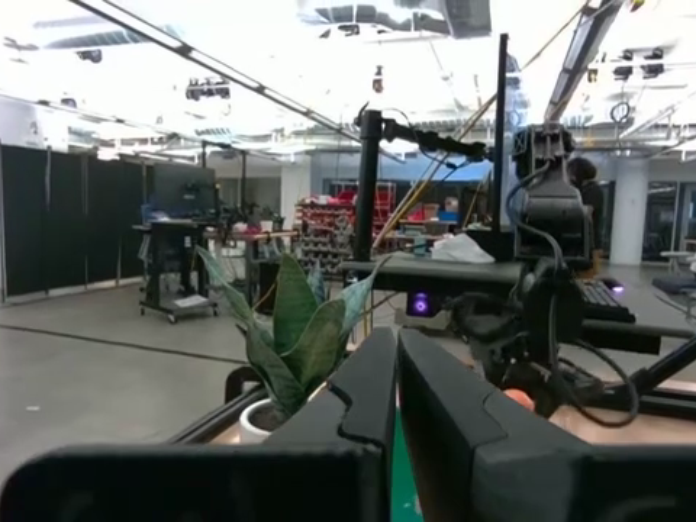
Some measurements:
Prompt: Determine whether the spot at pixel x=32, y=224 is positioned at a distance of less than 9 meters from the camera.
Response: yes

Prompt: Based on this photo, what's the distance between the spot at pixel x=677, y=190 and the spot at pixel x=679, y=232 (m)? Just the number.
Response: 0.41

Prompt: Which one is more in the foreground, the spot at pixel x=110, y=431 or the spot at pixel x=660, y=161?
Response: spot at pixel x=110, y=431

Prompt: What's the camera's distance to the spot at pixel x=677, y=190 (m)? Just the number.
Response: 4.53

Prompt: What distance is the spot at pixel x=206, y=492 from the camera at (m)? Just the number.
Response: 0.04

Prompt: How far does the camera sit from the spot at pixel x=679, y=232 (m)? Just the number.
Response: 4.55

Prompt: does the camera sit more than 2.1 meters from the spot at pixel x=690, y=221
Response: yes

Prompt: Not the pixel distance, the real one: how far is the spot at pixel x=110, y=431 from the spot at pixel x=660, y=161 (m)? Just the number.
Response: 5.14

